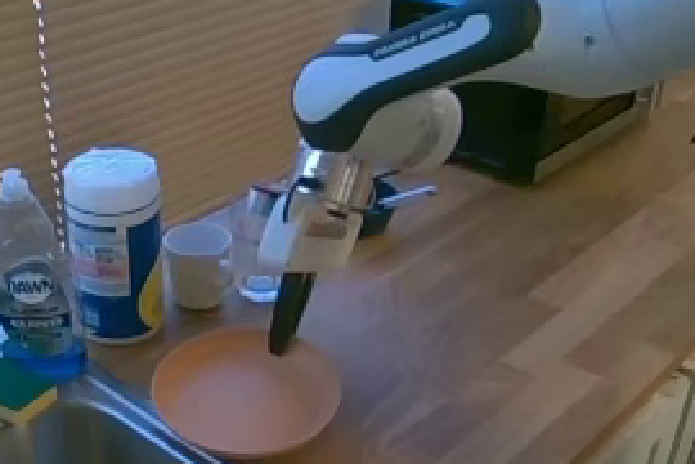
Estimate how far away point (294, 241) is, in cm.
103.0
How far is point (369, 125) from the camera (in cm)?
94.2
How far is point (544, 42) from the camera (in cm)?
82.6
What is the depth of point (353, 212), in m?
1.137
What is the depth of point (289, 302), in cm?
111.6
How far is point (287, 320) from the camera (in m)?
1.122
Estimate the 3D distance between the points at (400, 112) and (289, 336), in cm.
28.9
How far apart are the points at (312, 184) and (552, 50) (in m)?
0.300
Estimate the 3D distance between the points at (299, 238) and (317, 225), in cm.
5.1
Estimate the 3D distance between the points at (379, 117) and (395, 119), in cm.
3.0
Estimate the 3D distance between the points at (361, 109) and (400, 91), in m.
0.041
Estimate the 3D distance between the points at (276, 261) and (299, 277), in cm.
7.5
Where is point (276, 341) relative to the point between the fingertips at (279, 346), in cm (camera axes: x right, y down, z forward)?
-0.3, -0.6, -0.8
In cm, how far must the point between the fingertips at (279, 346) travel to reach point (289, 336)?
2.1
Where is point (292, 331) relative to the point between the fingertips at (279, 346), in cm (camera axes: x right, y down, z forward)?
1.3, -1.8, -1.1
